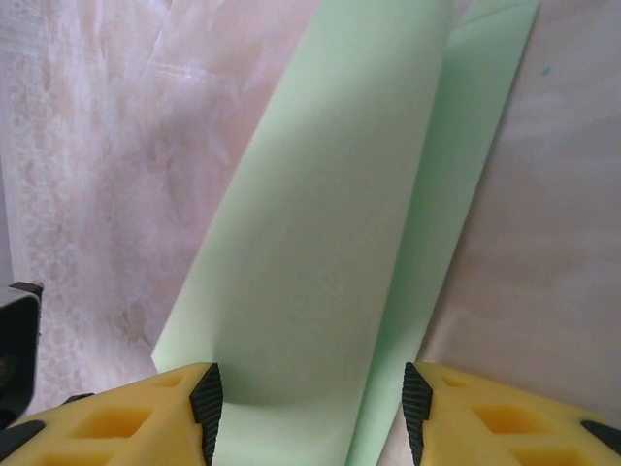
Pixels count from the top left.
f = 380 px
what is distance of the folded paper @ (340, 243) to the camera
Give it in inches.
Around 3.7 inches.

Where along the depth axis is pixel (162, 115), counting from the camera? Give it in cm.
Around 19.7 centimetres.

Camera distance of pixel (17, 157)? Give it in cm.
Around 50.2 centimetres.

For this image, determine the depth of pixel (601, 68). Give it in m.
Around 0.071 metres.

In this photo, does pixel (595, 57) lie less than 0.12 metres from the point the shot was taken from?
Yes.

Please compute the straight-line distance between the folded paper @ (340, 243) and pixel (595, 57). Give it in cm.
Around 6.2 centimetres.

